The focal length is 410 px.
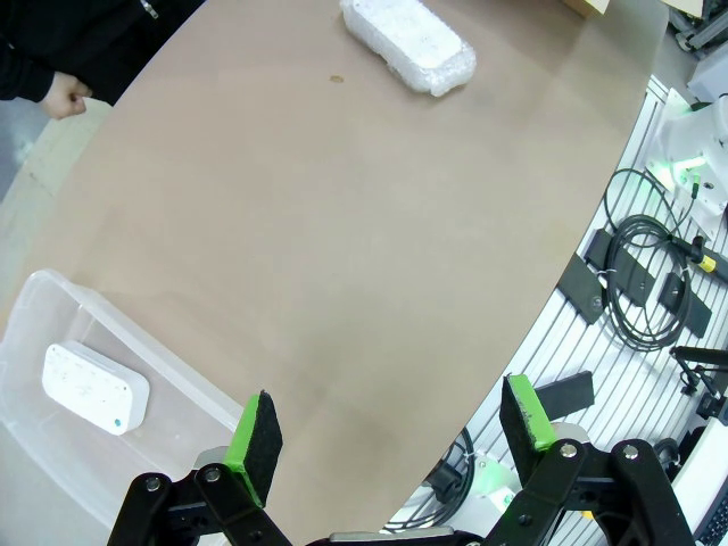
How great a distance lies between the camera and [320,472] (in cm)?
44.2

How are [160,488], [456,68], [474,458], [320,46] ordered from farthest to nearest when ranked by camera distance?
1. [474,458]
2. [320,46]
3. [456,68]
4. [160,488]

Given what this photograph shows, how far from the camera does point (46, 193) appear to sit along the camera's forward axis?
126.1cm

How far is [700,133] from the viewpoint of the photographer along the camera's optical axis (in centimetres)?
52.8

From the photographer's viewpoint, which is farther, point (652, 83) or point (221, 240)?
point (652, 83)

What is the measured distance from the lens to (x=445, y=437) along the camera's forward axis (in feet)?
1.48

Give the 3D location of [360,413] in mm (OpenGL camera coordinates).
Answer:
(-4, -152, -447)

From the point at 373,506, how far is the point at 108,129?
1.924 feet

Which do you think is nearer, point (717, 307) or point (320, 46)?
point (320, 46)

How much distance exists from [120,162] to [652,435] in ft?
3.27

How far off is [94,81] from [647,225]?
100.3cm

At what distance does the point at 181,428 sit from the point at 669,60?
2.38m

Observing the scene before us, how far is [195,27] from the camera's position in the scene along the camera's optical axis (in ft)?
1.50

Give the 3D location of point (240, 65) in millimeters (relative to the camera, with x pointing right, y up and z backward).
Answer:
(-155, 269, -457)

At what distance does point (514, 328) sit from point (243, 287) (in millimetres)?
314

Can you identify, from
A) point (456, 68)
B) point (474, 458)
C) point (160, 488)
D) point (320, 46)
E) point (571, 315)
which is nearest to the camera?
point (160, 488)

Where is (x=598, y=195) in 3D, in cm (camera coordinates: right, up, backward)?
(30.6, 10.8, -47.0)

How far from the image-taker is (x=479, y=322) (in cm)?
45.7

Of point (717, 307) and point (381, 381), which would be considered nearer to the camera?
point (381, 381)

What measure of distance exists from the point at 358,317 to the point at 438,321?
0.09 metres

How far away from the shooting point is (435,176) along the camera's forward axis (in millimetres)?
461

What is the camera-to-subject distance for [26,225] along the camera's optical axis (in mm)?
1251

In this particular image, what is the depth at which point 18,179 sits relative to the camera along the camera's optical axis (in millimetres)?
1260
